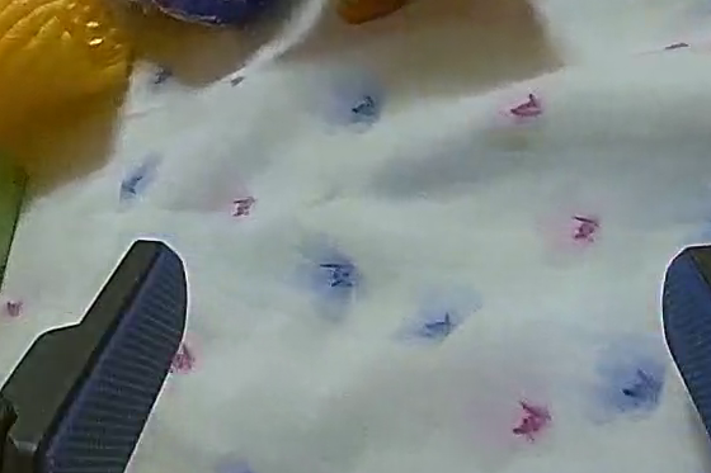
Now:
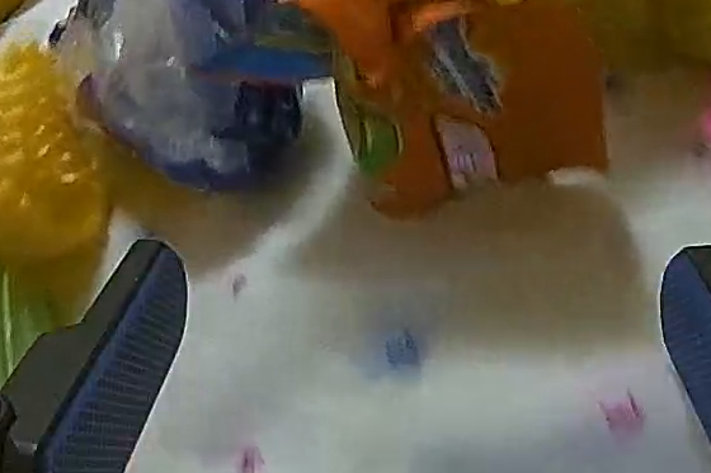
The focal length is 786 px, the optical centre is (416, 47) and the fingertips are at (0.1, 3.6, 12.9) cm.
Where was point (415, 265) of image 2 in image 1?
[375, 47]
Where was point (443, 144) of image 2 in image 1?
out of view
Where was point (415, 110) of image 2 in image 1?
out of view
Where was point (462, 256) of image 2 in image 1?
[412, 36]
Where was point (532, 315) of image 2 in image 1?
[463, 66]
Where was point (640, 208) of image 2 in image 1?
out of view
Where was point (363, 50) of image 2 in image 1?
out of view
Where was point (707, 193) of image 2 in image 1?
out of view
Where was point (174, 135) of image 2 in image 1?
out of view
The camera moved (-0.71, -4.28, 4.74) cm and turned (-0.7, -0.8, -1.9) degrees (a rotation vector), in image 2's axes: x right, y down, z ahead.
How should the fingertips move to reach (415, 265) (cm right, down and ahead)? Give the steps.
In image 1: (375, 47)
Lens distortion: small
Without the rotation = (375, 47) rotated by (0.7, 0.8, 1.9) degrees = (386, 36)
Disparity in y = 36 - 265 = -229 px
Pixels from centre = 36 - 47 = -11 px
Depth = (focal length * move down - pixels from centre * move ahead) / disparity = (786 * (-4.28) - (-11) * 4.74) / (-229) = (-3364.08 - (-52.14)) / (-229) = -3311.94 / (-229) = 14.5 cm
Right of the camera = (x - centre x) * depth / focal length = (415 - 416) * 14.5 / 786 = 0.0 cm
Down from the camera = (y - centre y) * depth / focal length = (265 - 47) * 14.5 / 786 = 4.0 cm
Offset = (right, down, depth) - fingertips = (0.0, 4.0, 14.5) - (0.1, 3.6, 12.9) = (-0.1, 0.4, 1.6) cm
If I closed now, would that point be between the fingertips? maybe
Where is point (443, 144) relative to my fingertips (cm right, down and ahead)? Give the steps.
In image 1: out of view, so can't triangulate
Depth by eye: about 13.9 cm
Right of the camera = (x - centre x) * depth / focal length = (443 - 416) * 13.9 / 786 = 0.5 cm
Down from the camera = (y - centre y) * depth / focal length = (144 - 47) * 13.9 / 786 = 1.7 cm
Offset = (right, down, depth) - fingertips = (0.5, 1.7, 13.9) - (0.1, 3.6, 12.9) = (0.4, -1.9, 1.0) cm
If I closed now, would that point be between the fingertips? maybe
